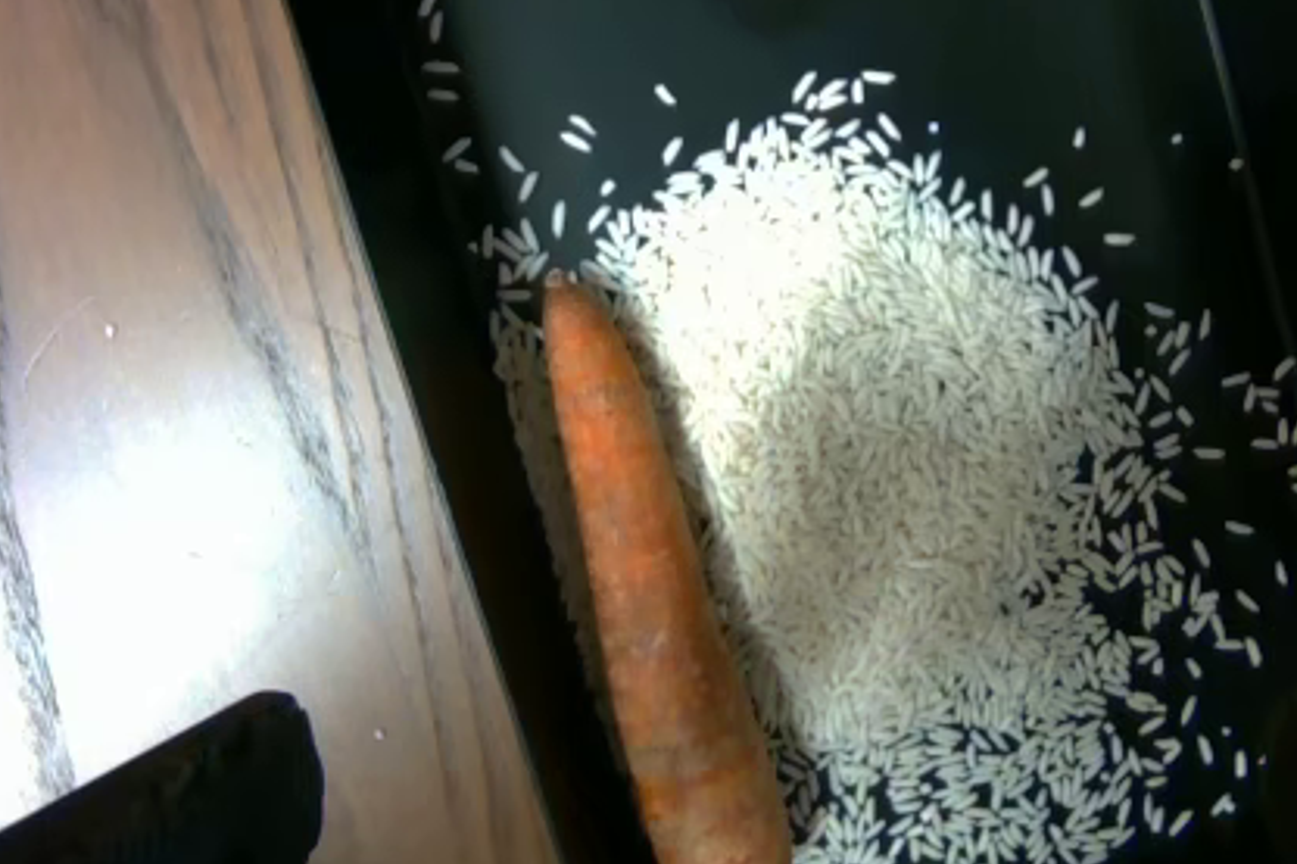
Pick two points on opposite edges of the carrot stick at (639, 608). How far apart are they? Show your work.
True size ≈ 2.1 cm
Opposite edges: (596, 621), (704, 589)
Size in pixels = √((704 − 596)² + (621 − 589)²) = 113 px
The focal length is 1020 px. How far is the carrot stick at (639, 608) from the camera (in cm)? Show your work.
Depth = focal length × true size / size in pixels = 1020 × 2.1 / 113 = 19.0 cm
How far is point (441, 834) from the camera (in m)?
0.21
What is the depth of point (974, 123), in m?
0.21
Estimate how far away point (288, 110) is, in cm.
19.5
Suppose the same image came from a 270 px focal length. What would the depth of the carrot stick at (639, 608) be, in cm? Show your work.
Depth = focal length × true size / size in pixels = 270 × 2.1 / 113 = 5.0 cm
